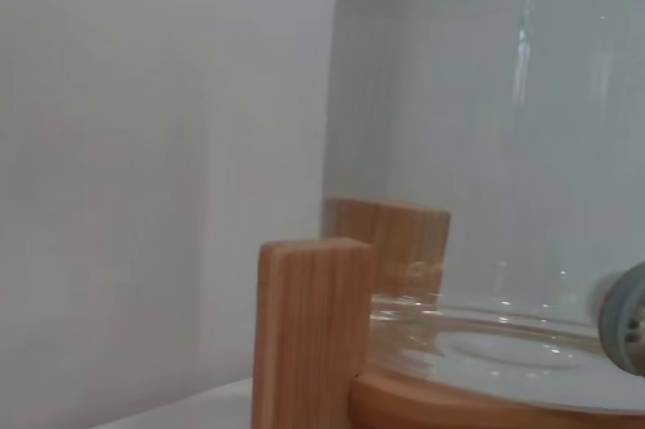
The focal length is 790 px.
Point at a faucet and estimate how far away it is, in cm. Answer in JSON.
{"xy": [639, 320], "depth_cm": 21.0}
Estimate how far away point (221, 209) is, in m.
0.494
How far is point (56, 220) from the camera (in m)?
0.415
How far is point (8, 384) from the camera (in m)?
0.416
